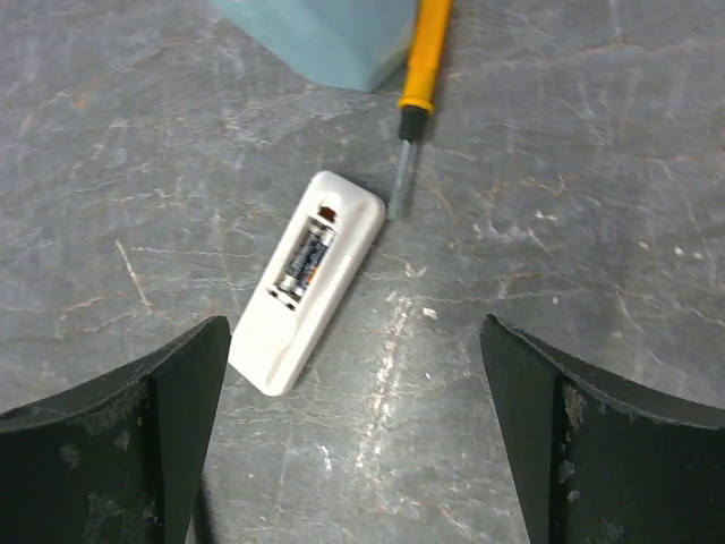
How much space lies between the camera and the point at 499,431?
220mm

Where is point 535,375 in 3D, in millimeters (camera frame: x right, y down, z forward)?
(42, 24, 105)

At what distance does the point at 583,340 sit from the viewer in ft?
0.68

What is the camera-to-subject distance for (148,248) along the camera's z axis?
32.9cm

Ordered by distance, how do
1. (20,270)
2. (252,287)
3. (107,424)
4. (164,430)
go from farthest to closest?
(20,270) → (252,287) → (164,430) → (107,424)

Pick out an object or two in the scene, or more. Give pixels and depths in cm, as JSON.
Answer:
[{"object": "orange-handled screwdriver", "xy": [417, 79], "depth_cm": 23.2}, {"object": "smaller white remote", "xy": [308, 283], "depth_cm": 24.7}]

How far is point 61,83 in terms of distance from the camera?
38.8cm

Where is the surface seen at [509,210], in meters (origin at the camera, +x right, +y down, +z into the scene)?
(0.076, -0.032, 0.225)

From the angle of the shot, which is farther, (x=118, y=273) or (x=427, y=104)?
(x=118, y=273)

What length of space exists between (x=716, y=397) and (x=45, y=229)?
47.9cm

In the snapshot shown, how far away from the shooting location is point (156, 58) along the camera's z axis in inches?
13.37

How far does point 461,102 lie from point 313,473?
0.23 meters

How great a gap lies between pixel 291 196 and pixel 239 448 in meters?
0.17

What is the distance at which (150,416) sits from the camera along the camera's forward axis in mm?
93

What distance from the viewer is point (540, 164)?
8.67 inches

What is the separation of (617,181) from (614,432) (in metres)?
0.17

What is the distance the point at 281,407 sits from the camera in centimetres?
27.3

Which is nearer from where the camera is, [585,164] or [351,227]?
[585,164]
